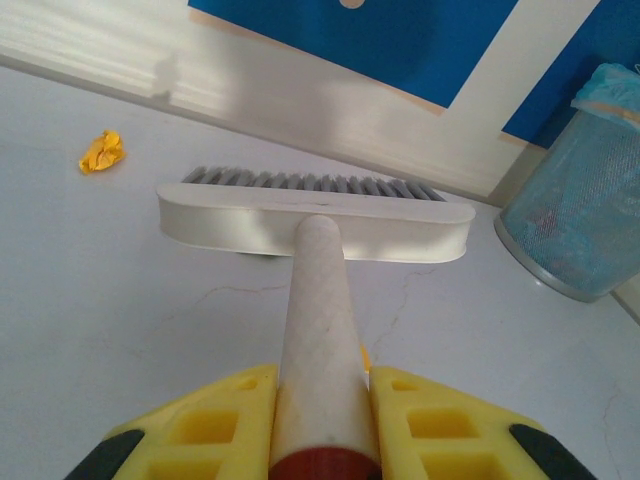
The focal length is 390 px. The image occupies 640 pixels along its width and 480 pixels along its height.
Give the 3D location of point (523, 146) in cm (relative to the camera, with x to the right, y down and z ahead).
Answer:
(37.9, -17.4, 72.9)

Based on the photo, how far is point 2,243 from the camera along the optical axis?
0.290 meters

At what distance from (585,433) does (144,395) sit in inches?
16.73

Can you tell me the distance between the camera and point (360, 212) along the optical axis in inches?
6.94

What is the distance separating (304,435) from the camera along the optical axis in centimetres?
7.2

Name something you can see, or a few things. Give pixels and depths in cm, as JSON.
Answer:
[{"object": "hand brush", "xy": [315, 220], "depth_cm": 16.8}]

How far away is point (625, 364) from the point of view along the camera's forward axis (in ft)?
1.750

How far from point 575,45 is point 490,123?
0.532 feet

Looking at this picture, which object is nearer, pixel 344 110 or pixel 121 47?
pixel 121 47

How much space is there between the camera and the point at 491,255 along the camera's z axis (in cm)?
60.9

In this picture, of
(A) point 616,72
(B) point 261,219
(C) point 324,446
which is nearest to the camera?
(C) point 324,446

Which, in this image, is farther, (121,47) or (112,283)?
(121,47)

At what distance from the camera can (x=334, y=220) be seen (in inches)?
6.88

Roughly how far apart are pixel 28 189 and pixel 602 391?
2.116ft

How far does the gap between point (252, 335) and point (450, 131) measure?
1.721 feet

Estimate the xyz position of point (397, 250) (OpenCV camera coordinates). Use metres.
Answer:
(0.036, 0.005, 0.184)

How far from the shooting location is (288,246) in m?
0.179

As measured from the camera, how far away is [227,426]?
0.075 meters
